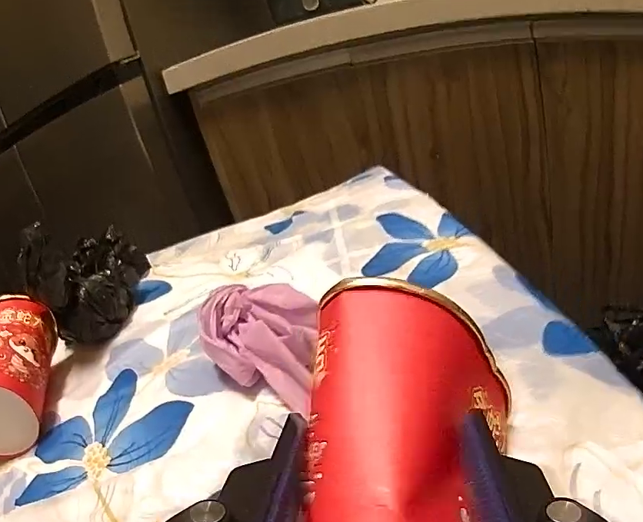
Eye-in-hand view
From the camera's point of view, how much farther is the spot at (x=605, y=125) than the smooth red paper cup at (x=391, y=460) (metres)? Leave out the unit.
0.538
